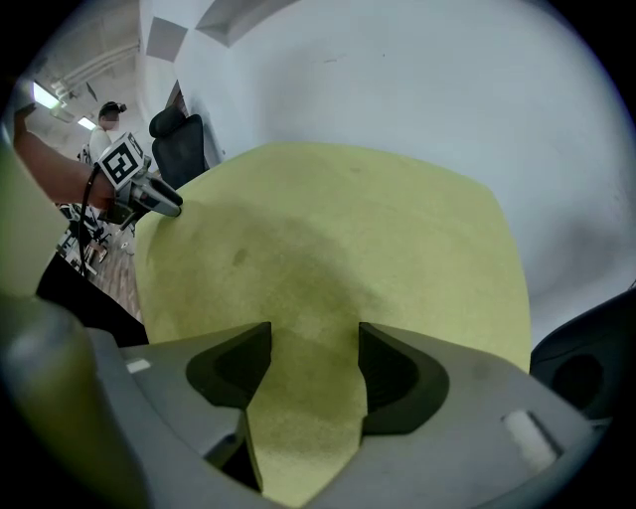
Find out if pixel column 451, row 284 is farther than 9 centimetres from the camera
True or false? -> True.
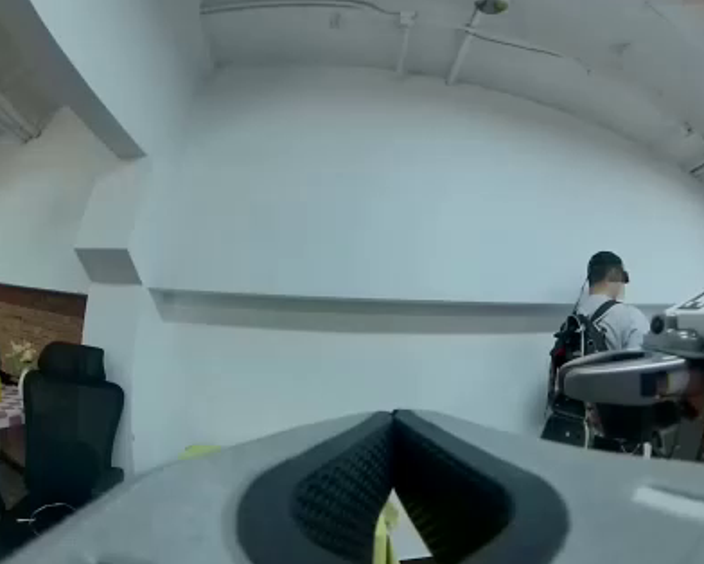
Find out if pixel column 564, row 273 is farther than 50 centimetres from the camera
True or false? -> True.
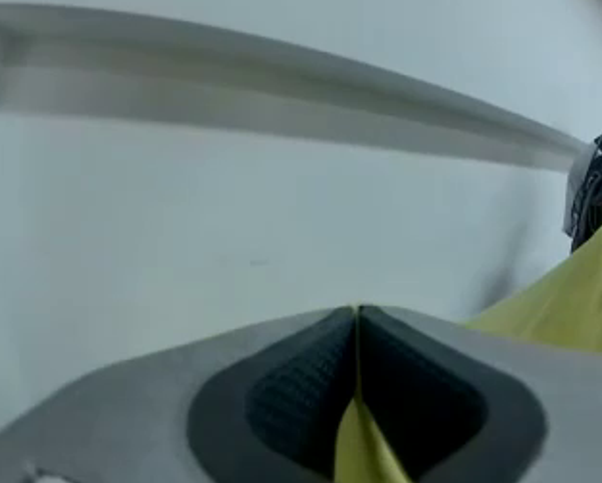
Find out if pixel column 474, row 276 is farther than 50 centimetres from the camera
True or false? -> True.
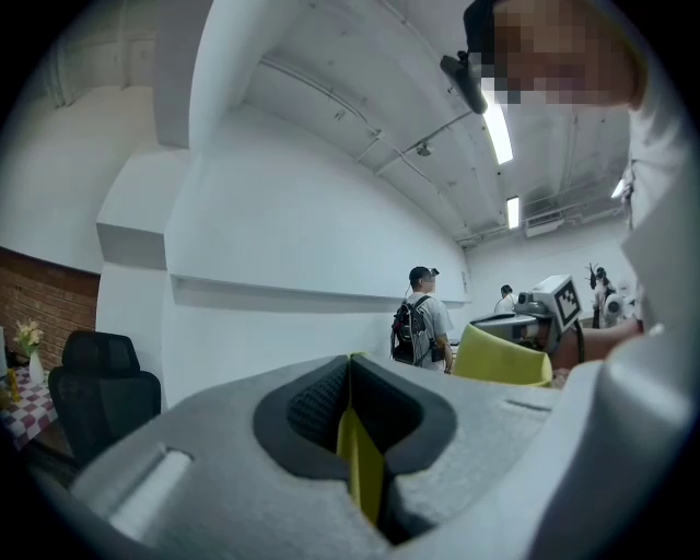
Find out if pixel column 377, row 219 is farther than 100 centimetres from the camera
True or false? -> True.
